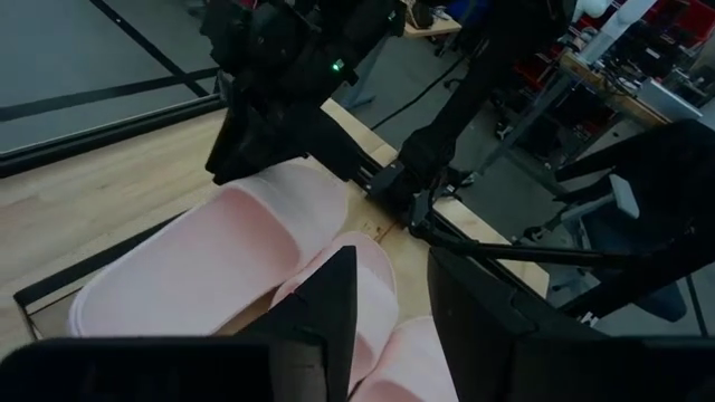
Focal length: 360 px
Question: Tell me the distance between the camera and the point at x=528, y=86. Roughly is fine.
Answer: It's 340 centimeters away.

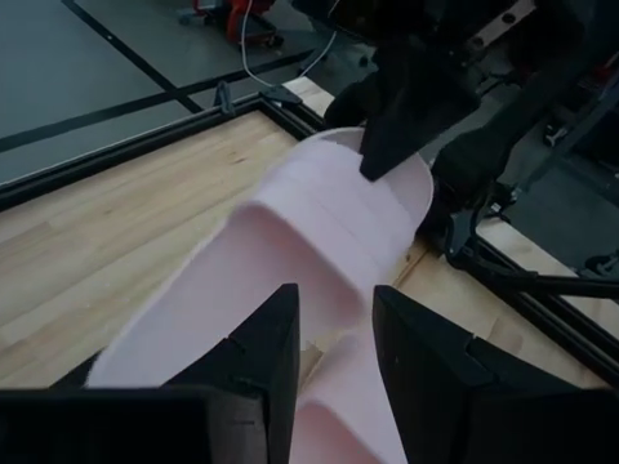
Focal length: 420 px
Question: Tell me the distance between the camera and the point at x=170, y=21. Roughly is fine.
Answer: It's 274 centimeters away.

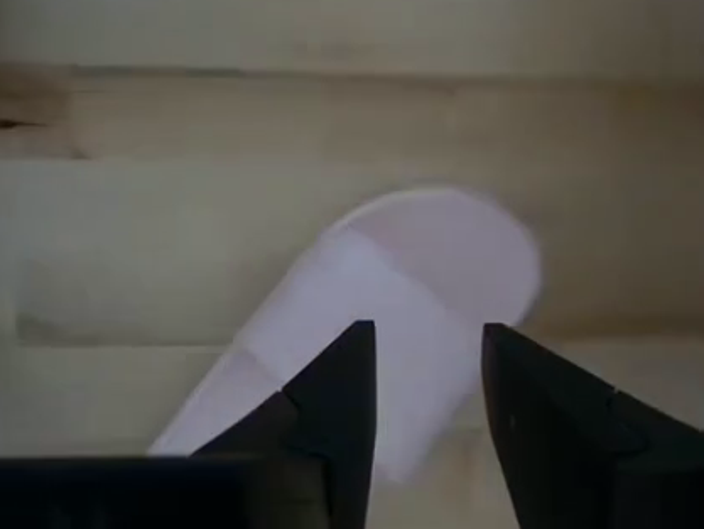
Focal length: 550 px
Question: Tell me the distance between the camera and the point at x=368, y=130. Roughly is fine.
Answer: It's 28 centimeters away.

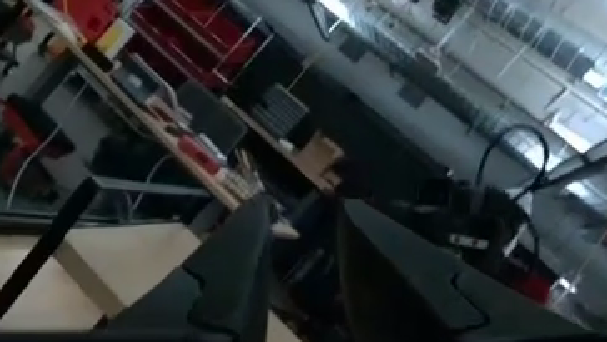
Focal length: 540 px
Question: Tell me the distance between the camera and the point at x=299, y=165. Roughly is fine.
Answer: It's 443 centimeters away.

